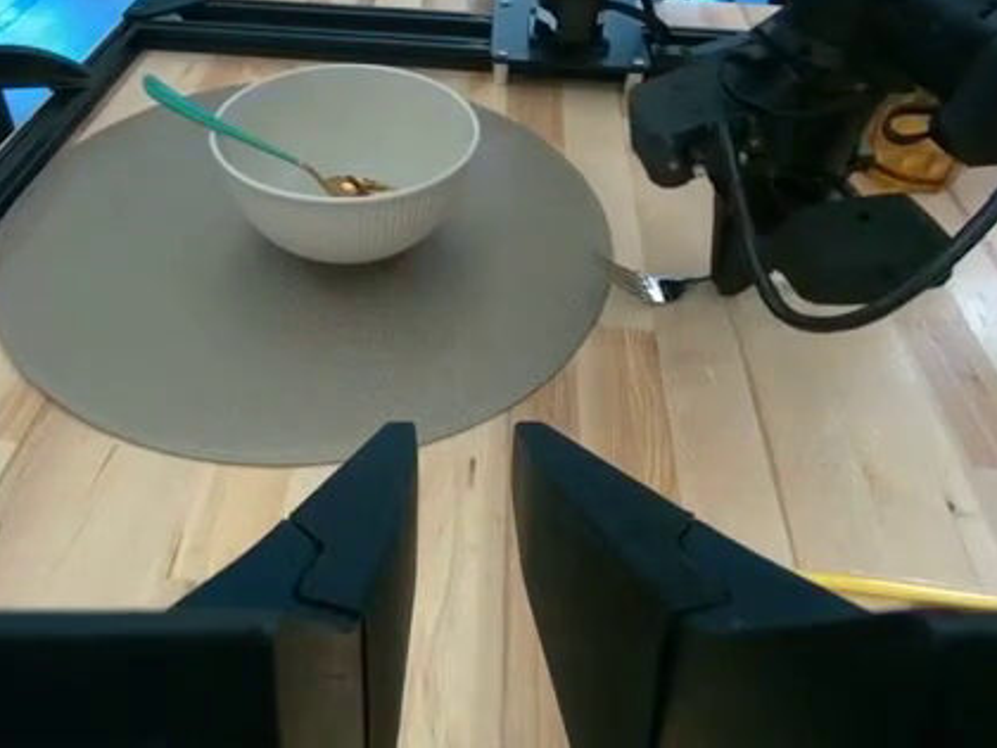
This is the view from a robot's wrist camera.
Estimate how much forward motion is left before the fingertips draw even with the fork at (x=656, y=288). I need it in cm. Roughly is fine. about 33 cm
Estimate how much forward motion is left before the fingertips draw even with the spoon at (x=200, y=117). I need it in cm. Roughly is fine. about 34 cm
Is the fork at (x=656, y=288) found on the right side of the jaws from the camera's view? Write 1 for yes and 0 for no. 1
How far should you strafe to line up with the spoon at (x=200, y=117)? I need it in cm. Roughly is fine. 12 cm left
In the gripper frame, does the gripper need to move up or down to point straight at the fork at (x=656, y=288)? down
